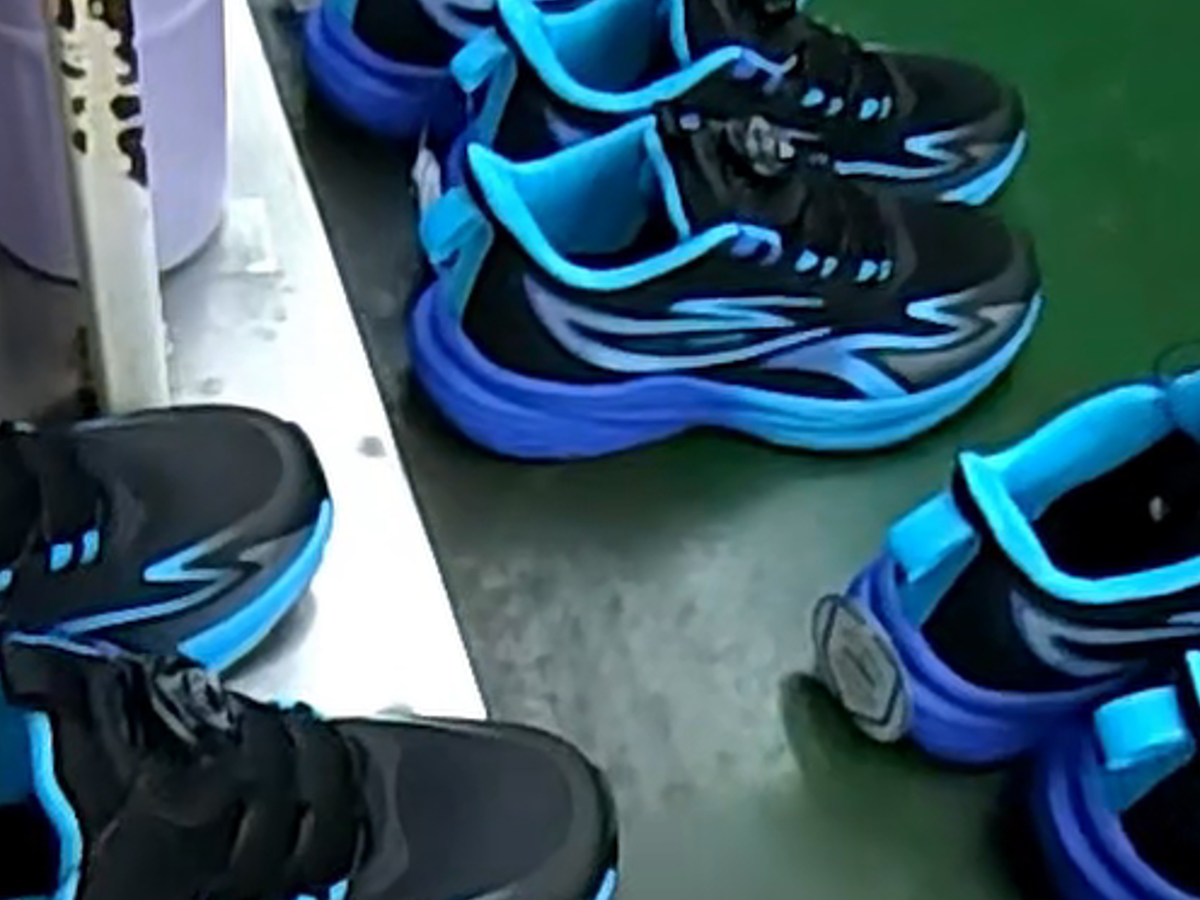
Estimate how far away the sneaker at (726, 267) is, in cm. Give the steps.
Opposite edges: (408, 315), (1043, 299)
Real span parallel to the image plane ~ 22.3 cm
Span in pixels = sqrt((1043 - 408)**2 + (315 - 299)**2) = 635 px
Focal length ~ 1720 px
Distance from the camera = focal length * real span / span in pixels = 1720 * 22.3 / 635 = 60.4 cm
